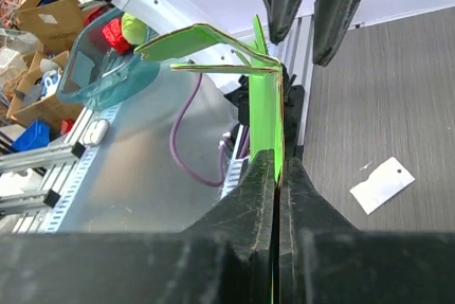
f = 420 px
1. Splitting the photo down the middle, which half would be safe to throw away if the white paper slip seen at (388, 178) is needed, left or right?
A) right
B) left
B)
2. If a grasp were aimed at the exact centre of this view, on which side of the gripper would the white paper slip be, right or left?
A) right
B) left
A)
